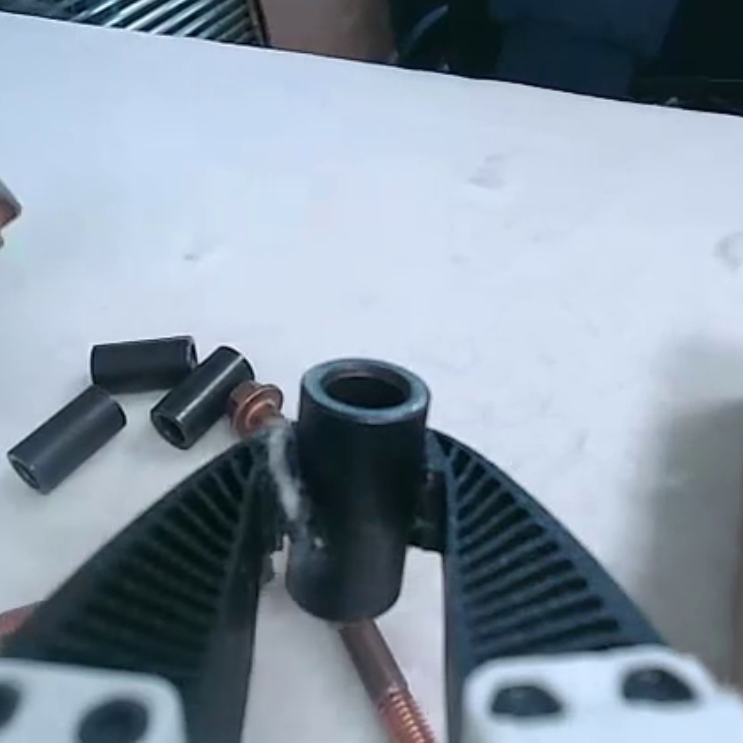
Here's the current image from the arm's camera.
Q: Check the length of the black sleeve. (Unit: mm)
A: approx. 42 mm
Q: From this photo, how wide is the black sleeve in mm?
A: approx. 23 mm
